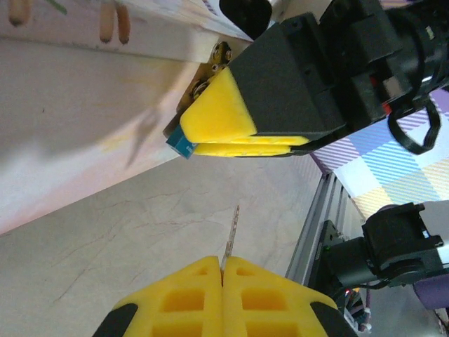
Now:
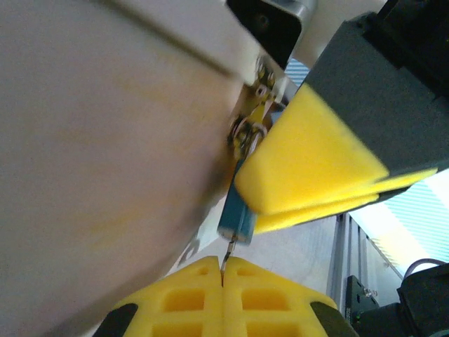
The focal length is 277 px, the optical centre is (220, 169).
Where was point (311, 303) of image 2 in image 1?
on the gripper
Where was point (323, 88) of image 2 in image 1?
moved
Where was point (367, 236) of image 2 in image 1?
[349, 196]
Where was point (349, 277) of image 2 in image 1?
[326, 221]
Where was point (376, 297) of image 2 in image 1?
[347, 239]
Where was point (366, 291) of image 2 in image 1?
[339, 234]
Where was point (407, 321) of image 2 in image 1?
[367, 248]
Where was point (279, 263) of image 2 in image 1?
[264, 196]
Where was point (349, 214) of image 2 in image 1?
[334, 175]
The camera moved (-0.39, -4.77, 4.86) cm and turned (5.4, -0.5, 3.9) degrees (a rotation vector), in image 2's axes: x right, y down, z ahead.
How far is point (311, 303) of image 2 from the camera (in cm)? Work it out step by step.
Same point in image 1: it moves with the camera, so can't triangulate
Depth ≈ 6.3 cm
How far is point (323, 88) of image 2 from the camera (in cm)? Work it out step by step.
Same point in image 1: it moved, so can't triangulate
Depth ≈ 8.7 cm
